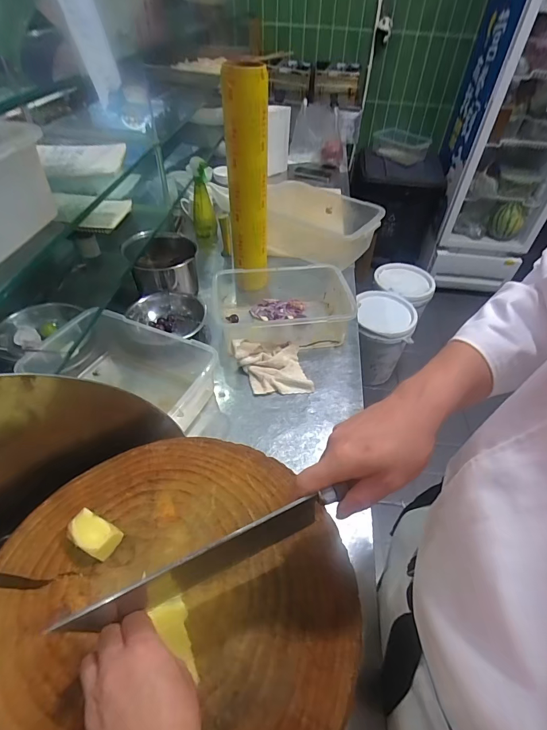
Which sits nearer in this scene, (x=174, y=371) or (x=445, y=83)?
(x=174, y=371)

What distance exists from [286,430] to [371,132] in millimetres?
2114

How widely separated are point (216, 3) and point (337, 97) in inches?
29.61

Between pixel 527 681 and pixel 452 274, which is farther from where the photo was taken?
pixel 452 274

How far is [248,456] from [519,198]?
2153 millimetres

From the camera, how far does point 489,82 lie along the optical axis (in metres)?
1.67

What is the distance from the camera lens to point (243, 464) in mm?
497

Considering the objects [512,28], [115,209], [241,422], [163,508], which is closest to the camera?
[163,508]

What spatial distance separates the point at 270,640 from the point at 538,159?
7.705 feet

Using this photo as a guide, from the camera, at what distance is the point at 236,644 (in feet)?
1.18

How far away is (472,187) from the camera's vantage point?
1.88 m

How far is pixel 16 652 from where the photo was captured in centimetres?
35.2

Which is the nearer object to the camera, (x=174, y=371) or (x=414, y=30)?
(x=174, y=371)

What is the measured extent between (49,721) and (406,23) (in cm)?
272.0

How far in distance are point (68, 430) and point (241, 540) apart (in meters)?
0.28

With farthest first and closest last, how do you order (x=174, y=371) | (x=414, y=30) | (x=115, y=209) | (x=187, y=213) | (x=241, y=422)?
(x=414, y=30) > (x=187, y=213) > (x=115, y=209) > (x=174, y=371) > (x=241, y=422)

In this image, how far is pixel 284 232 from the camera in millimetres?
1108

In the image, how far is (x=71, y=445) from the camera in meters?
0.53

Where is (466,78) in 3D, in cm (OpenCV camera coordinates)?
(97.2, -143.4, 185.2)

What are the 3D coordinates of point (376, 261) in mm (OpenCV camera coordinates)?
(701, -688, 2444)

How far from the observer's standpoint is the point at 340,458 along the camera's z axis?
0.30 meters

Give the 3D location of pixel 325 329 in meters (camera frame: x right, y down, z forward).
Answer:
(0.121, -0.079, 0.838)

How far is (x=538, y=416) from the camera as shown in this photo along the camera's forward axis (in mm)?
241
